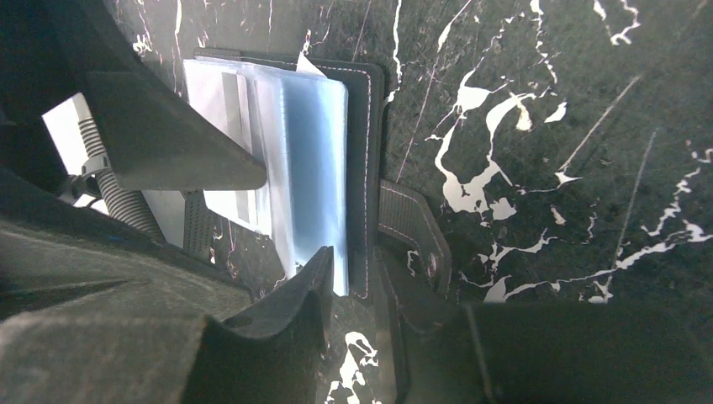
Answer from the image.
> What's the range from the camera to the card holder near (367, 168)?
approximately 140 mm
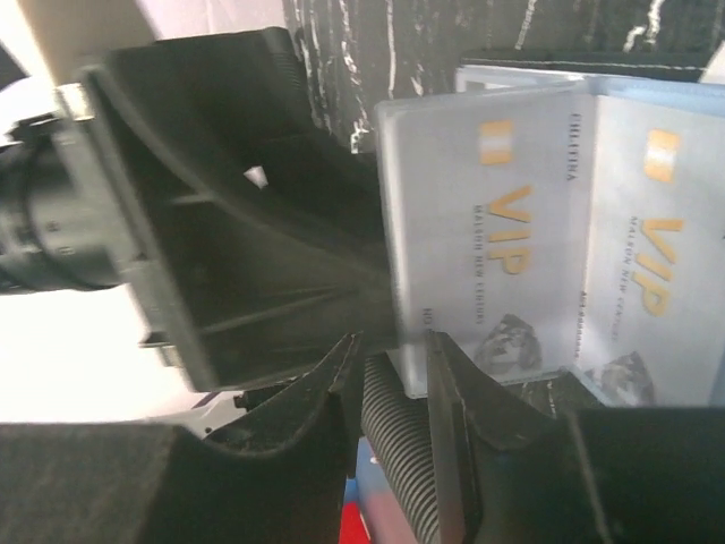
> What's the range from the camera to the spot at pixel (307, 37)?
approximately 476 mm
